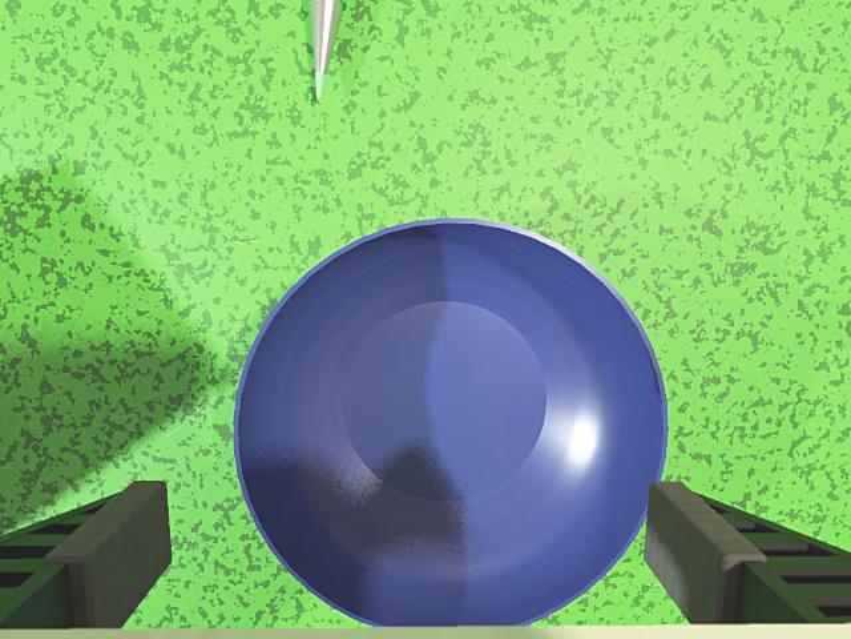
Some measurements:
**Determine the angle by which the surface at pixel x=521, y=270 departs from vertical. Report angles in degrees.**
approx. 41 deg

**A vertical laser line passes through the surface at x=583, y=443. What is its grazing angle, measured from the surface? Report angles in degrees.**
approx. 50 deg

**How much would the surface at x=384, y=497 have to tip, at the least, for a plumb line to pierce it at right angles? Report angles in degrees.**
approx. 31 deg

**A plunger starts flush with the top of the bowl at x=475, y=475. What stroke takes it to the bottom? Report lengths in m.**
approx. 0.042 meters

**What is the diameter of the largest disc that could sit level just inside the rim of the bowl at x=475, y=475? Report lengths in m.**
approx. 0.139 meters

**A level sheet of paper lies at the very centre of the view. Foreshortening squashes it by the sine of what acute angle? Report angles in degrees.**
approx. 83 deg

